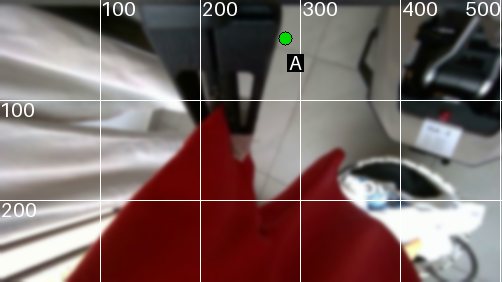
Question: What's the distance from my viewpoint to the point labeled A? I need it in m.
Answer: approx. 1.25 m

